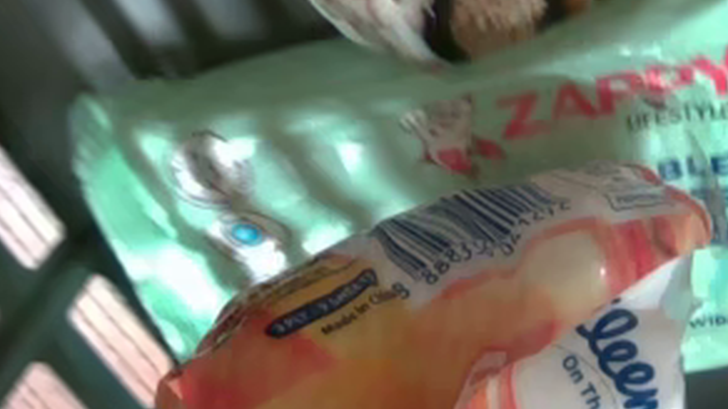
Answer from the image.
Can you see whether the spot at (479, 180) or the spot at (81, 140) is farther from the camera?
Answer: The spot at (81, 140)
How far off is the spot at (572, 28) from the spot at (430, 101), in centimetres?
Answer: 2.3 cm
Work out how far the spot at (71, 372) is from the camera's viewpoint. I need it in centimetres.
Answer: 13.7 cm
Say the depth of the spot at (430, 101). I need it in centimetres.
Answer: 12.3 cm
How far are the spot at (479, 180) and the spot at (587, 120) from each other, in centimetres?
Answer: 1.8 cm
